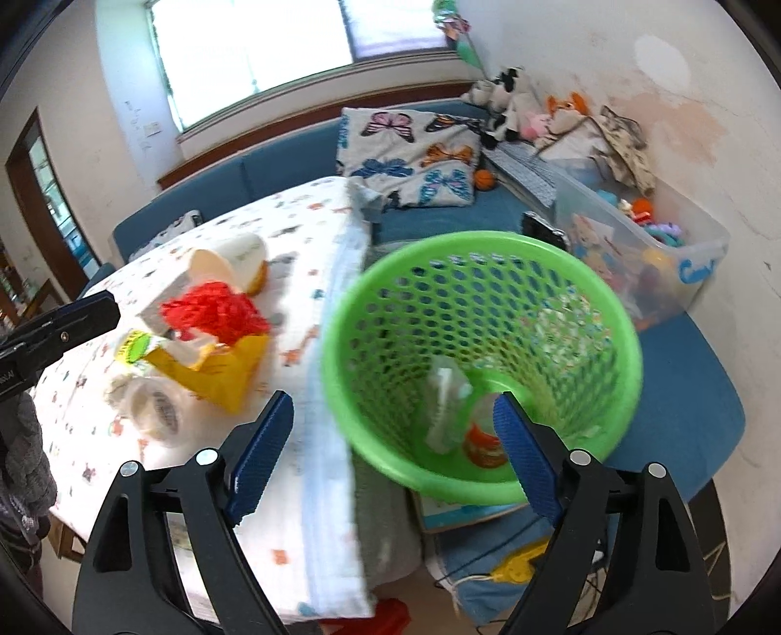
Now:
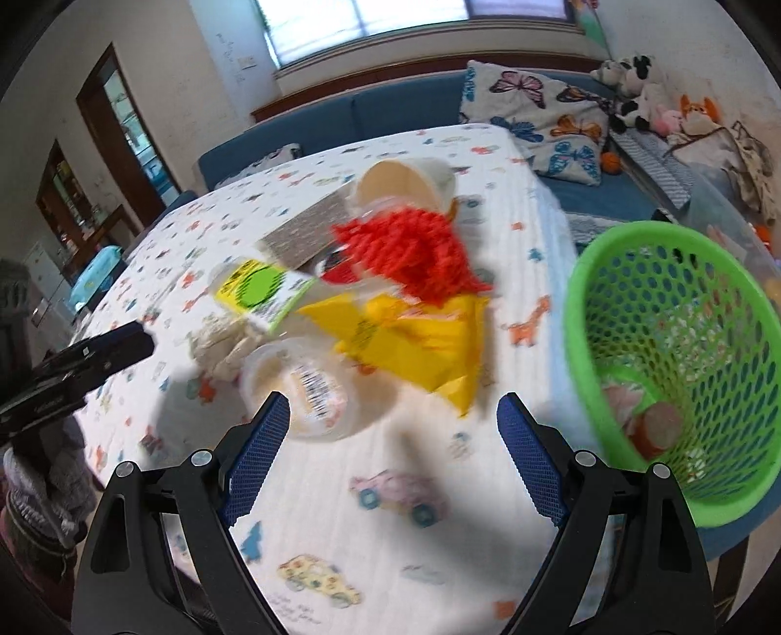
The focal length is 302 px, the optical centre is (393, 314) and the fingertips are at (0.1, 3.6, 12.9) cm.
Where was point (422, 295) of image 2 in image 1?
[223, 340]
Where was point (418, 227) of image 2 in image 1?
[206, 296]
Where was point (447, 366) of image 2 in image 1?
[221, 385]
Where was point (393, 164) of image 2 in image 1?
[202, 251]
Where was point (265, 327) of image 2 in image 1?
[139, 374]
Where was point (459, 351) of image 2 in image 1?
[226, 372]
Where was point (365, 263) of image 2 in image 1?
[175, 325]
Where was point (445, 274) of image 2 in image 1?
[228, 324]
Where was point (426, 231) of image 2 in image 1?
[211, 298]
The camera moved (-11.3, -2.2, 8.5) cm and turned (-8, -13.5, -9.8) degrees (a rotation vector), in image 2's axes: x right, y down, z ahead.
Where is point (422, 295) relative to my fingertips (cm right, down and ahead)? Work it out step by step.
In image 1: (223, 340)
Lens distortion: too large to triangulate
Depth by eye ≈ 18.9 cm
Right of the camera = (x - centre x) * depth / focal length = (422 - 393) * 18.9 / 302 = 1.8 cm
Down from the camera = (y - centre y) * depth / focal length = (295 - 314) * 18.9 / 302 = -1.2 cm
From the fingertips = (right, down, depth) - fingertips = (1.8, -1.2, 18.9) - (0.1, 3.6, 12.9) = (1.7, -4.8, 6.0) cm
Between the fingers? no
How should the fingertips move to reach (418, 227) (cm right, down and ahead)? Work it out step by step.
In image 1: (206, 296)
Lens distortion: too large to triangulate
Depth by eye ≈ 17.1 cm
Right of the camera ≈ 1.5 cm
Down from the camera ≈ -5.1 cm
From the fingertips = (right, down, depth) - fingertips = (1.5, -5.1, 17.1) - (0.1, 3.6, 12.9) = (1.4, -8.7, 4.2) cm
Between the fingers? no
